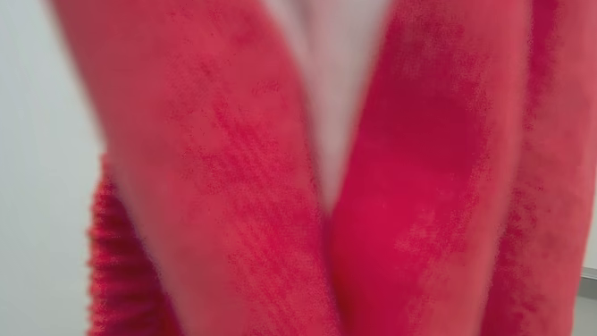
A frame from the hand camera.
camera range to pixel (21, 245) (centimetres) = 60.7
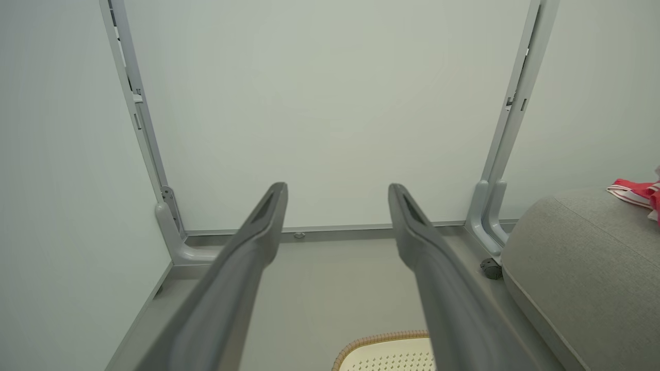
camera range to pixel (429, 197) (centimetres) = 81.3
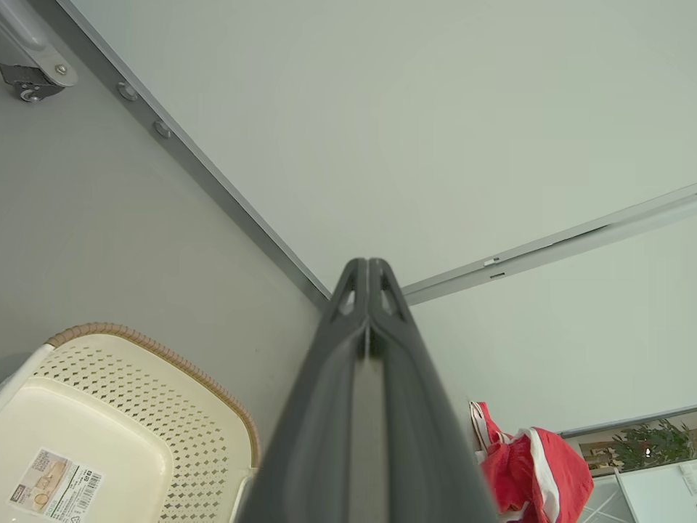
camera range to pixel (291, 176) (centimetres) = 70.5
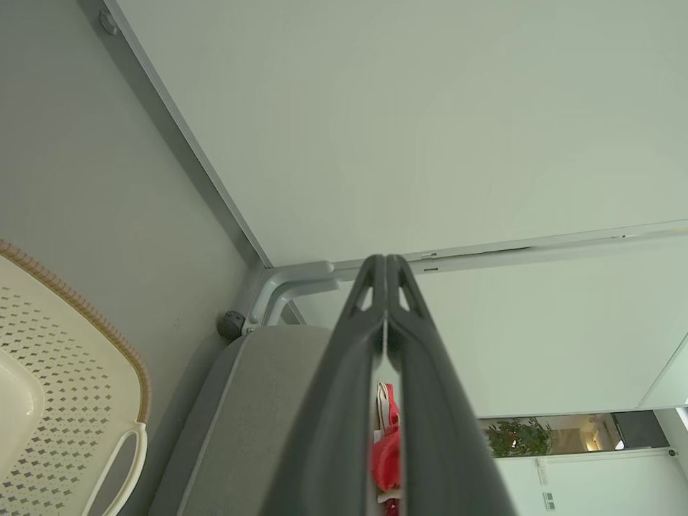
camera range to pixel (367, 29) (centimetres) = 51.3
